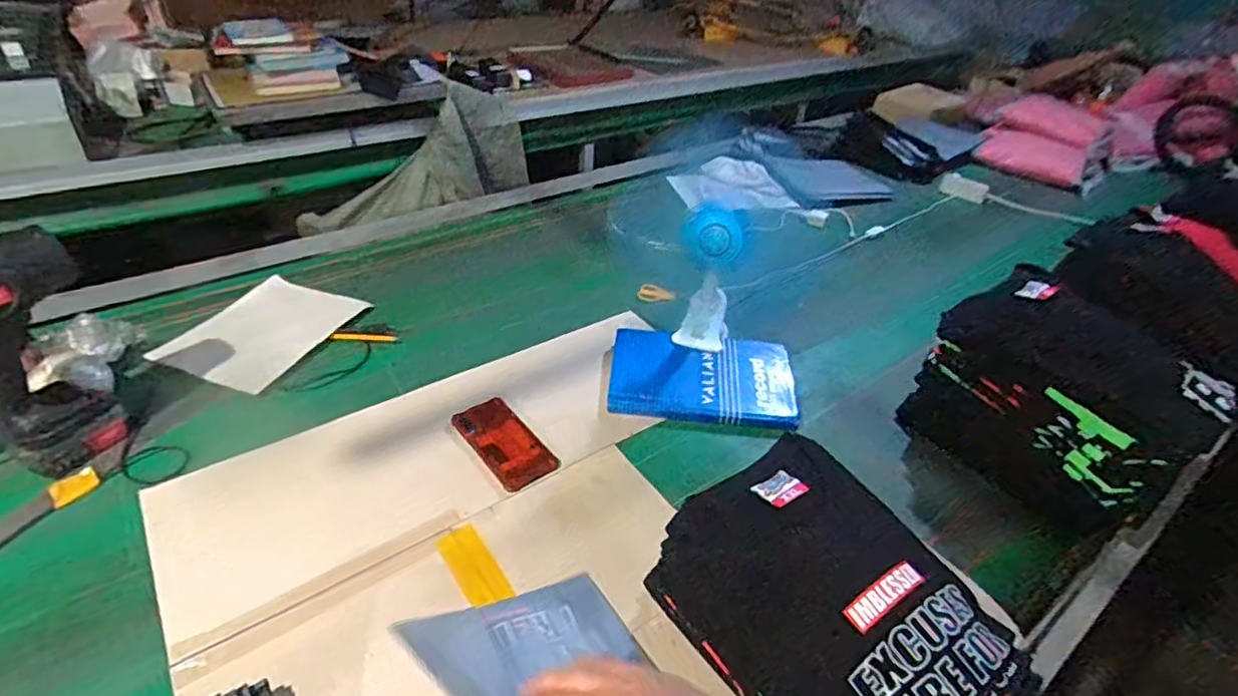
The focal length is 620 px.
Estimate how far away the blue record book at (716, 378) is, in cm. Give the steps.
Opposite edges: (609, 370), (796, 388)
Physical size across the view ~ 29.0 cm
Size in the image = sqrt((796 - 609)**2 + (388 - 370)**2) = 188 px
Depth = focal length * physical size / size in the image = 620 * 29.0 / 188 = 95.6 cm
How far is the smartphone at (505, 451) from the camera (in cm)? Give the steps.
Opposite edges: (474, 405), (536, 481)
Physical size across the view ~ 13.3 cm
Size in the image = sqrt((536 - 474)**2 + (481 - 405)**2) = 98 px
Depth = focal length * physical size / size in the image = 620 * 13.3 / 98 = 84.1 cm
